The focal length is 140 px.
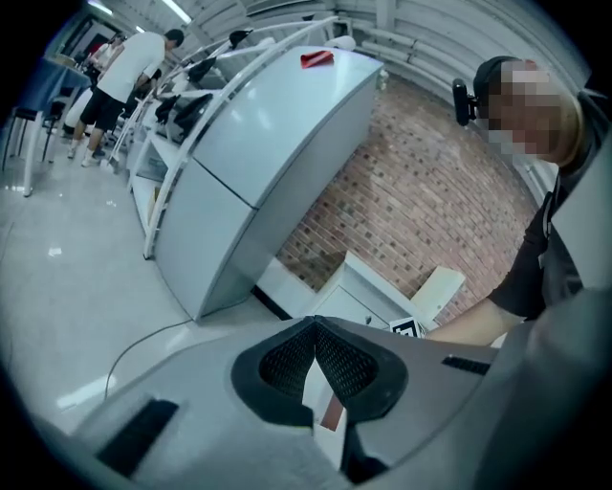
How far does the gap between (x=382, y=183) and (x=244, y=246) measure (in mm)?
972

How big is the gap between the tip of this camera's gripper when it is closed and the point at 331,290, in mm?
377

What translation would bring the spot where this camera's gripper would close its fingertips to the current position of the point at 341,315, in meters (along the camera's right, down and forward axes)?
(0.098, 0.187, 0.351)

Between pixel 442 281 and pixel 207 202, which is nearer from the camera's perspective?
pixel 207 202

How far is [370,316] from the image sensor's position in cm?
43.6

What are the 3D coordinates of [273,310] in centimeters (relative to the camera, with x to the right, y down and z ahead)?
(-30.2, 52.7, 108.9)

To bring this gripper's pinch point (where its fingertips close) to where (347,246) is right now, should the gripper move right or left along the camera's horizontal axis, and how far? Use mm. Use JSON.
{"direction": "right", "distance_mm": 251}

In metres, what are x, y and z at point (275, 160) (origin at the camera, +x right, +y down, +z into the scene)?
(-0.113, -0.277, 0.428)

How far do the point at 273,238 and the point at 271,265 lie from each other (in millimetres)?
380

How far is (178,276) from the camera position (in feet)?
1.830

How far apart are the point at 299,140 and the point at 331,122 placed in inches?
6.60

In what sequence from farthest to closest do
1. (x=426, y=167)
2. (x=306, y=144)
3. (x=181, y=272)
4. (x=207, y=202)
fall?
(x=426, y=167) → (x=181, y=272) → (x=207, y=202) → (x=306, y=144)

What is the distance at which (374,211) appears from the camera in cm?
94.9

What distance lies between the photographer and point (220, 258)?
0.486 metres

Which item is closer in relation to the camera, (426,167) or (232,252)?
(232,252)

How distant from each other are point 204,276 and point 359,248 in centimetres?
91.2

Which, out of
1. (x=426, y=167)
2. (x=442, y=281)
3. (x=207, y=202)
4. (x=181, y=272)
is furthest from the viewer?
(x=426, y=167)

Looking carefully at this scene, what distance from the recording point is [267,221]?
0.604 meters

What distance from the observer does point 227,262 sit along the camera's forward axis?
1.733ft

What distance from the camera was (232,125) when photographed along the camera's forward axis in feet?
1.547

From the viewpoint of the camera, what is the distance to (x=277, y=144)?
42.7cm

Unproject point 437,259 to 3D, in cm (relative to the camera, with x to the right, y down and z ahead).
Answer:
(91.3, 10.7, 84.9)

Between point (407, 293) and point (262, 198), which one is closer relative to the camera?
point (262, 198)

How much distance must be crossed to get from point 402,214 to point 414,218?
9.6 centimetres

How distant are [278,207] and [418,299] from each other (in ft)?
3.350

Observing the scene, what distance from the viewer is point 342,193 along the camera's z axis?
99.1 cm

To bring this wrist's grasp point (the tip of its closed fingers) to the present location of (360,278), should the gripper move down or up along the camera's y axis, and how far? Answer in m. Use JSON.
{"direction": "down", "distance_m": 0.053}
